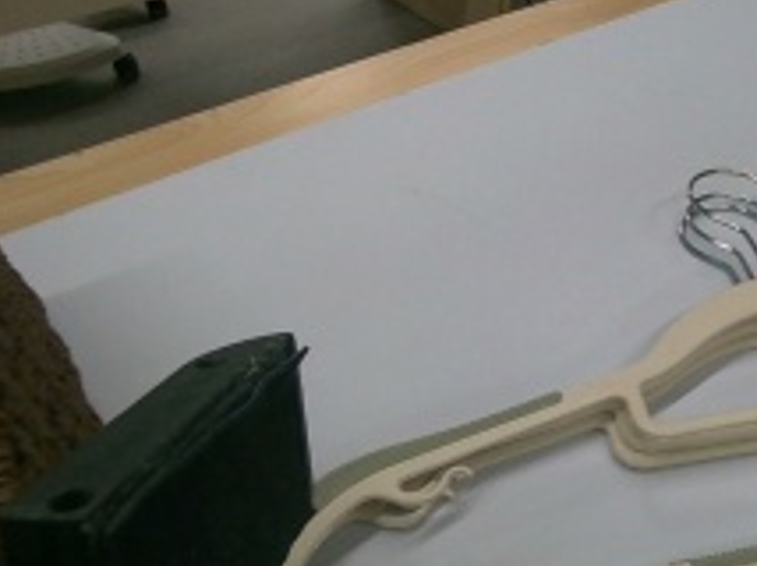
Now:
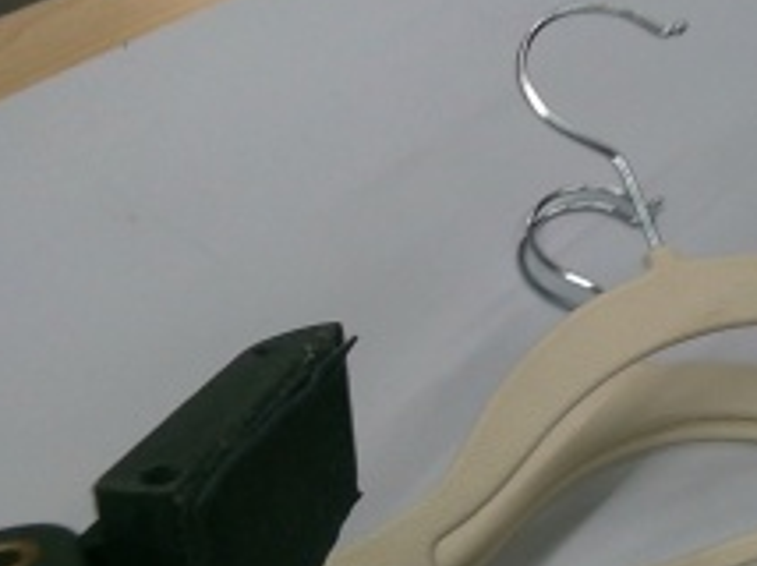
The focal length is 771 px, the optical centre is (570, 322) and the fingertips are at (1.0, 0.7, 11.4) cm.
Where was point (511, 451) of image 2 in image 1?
[684, 348]
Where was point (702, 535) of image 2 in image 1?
out of view
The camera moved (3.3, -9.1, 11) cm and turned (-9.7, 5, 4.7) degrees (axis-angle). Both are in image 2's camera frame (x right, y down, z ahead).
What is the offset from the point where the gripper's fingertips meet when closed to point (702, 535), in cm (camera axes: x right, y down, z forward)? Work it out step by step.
Same point in image 1: out of view, so can't triangulate
Depth by eye: about 21.1 cm
Right of the camera = (x - centre x) * depth / focal length = (702 - 570) * 21.1 / 771 = 3.6 cm
Down from the camera = (y - centre y) * depth / focal length = (535 - 322) * 21.1 / 771 = 5.8 cm
Offset = (right, down, depth) - fingertips = (3.6, 5.8, 21.1) - (1.0, 0.7, 11.4) = (2.6, 5.1, 9.7) cm
Would closing now pinch that exact spot? no
